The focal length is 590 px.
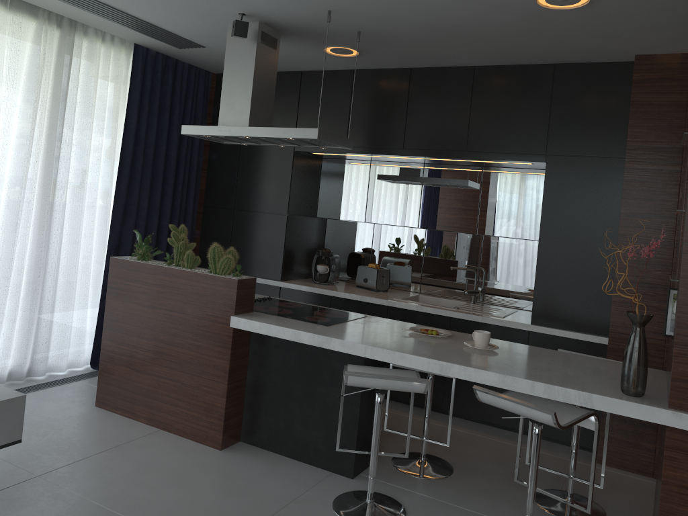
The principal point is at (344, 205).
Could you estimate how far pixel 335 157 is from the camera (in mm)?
5260

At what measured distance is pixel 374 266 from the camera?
4990mm

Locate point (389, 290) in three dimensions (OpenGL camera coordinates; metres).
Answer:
(0.39, -0.74, -5.11)

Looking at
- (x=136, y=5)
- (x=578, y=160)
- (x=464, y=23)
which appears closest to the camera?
(x=464, y=23)

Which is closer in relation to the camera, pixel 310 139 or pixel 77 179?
pixel 310 139

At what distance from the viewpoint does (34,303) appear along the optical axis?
4.14 metres

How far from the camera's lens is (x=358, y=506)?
280cm

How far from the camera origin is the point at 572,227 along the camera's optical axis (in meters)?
3.95

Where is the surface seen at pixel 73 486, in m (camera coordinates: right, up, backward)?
(-1.26, -1.31, -2.77)

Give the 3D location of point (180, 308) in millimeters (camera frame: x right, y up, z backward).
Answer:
(-969, -614, -3515)

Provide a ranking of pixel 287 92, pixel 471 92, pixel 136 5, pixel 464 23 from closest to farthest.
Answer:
1. pixel 464 23
2. pixel 136 5
3. pixel 471 92
4. pixel 287 92

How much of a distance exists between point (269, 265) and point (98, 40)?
2209 mm

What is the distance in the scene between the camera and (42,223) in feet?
13.7

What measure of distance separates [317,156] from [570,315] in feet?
8.32

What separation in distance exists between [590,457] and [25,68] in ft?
14.8

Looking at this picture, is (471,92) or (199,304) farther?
(471,92)

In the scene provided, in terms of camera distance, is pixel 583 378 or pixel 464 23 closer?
pixel 583 378

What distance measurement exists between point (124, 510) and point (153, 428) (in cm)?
96

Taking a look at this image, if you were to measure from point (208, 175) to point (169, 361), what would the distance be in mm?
2265

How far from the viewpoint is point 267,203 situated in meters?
5.11

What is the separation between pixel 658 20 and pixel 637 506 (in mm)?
2559

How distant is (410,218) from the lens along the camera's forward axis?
5003 millimetres

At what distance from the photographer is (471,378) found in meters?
2.65
